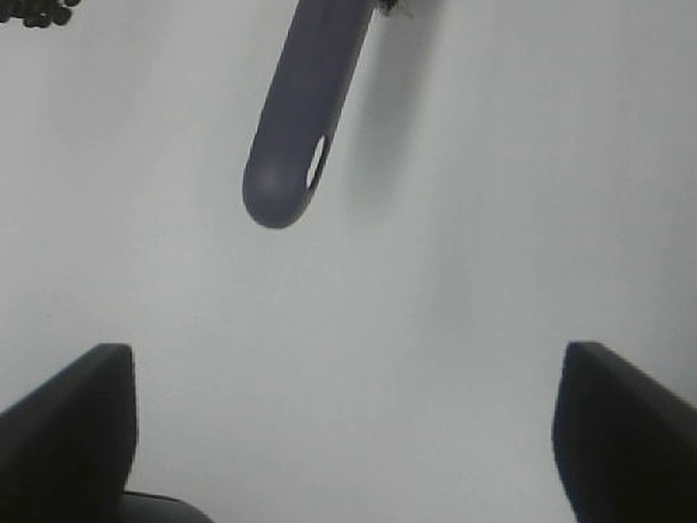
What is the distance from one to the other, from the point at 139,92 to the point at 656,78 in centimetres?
29.1

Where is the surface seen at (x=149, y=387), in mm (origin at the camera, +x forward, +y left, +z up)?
(399, 111, -70)

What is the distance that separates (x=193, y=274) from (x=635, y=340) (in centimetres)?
24.8

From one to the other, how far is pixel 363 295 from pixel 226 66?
15.1 centimetres

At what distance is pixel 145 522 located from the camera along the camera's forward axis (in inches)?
15.76

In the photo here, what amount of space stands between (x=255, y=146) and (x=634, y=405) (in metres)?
0.196

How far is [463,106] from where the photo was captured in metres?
0.392

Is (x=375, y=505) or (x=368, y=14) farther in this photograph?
(x=375, y=505)

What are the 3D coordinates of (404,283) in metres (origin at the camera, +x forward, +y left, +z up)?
(0.395, -0.031, -0.012)

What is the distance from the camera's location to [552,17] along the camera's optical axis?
0.391m

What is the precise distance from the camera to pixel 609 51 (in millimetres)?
391

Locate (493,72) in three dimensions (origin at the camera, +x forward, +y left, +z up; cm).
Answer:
(39.2, -8.2, 10.7)

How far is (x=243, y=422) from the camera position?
399 millimetres

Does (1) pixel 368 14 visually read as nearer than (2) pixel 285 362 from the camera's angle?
Yes

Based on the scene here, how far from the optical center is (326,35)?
10.38 inches

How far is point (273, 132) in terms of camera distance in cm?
26.1

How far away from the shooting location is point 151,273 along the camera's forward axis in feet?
1.302

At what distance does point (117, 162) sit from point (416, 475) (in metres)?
0.242

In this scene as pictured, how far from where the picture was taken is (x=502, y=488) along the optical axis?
39.9 centimetres

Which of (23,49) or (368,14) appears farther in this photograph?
(23,49)

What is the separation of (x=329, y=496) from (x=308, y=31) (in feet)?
0.842
